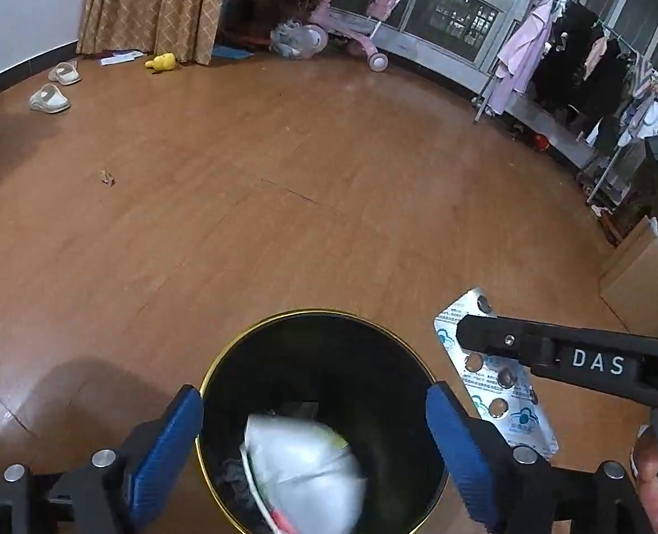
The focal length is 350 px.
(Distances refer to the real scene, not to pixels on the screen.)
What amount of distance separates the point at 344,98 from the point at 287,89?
28.8 cm

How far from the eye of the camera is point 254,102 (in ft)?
4.06

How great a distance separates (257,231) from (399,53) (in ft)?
8.67

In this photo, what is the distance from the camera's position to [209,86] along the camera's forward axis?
1.25 metres

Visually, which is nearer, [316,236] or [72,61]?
[316,236]

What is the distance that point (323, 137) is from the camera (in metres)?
1.18

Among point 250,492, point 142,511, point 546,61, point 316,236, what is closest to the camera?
point 142,511

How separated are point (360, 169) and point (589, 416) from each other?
106.4 centimetres

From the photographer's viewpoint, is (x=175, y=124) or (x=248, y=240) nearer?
(x=248, y=240)

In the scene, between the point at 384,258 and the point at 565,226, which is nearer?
the point at 384,258

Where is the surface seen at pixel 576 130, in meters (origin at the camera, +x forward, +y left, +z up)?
(2.084, -1.994, 1.150)

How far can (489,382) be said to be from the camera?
0.17 meters

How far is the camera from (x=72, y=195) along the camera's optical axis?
0.66m

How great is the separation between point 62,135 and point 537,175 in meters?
2.49

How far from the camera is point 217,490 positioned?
214 mm

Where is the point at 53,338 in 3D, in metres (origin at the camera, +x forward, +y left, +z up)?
(0.445, 0.473, -0.112)

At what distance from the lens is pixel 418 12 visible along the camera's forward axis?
89.36 inches

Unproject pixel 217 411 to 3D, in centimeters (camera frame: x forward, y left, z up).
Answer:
(29.9, 10.7, -13.8)

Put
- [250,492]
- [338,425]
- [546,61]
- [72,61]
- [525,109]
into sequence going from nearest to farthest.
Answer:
[250,492]
[338,425]
[72,61]
[546,61]
[525,109]

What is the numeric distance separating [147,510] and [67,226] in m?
0.78

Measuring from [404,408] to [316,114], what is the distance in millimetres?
1234

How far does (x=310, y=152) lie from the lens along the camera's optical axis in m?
1.07

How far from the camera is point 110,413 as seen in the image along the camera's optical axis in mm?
411
